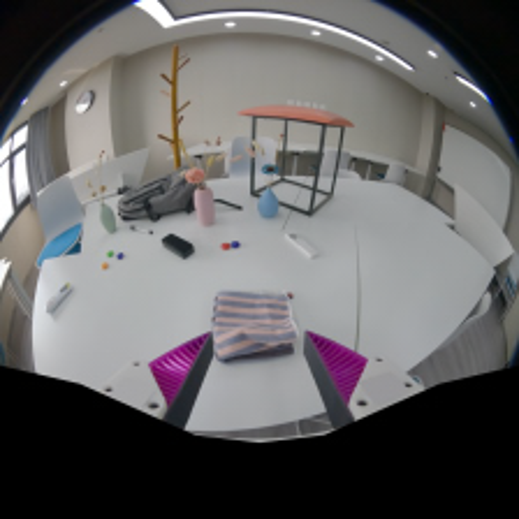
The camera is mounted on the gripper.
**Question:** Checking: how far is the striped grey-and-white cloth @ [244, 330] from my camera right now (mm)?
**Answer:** 396 mm.

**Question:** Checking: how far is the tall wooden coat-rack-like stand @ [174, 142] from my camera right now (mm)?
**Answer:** 1122 mm.

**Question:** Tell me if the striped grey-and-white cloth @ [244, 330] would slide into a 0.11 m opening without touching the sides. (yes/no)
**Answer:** No.

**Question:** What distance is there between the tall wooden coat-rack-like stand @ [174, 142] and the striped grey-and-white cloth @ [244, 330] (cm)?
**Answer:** 130.3 cm.

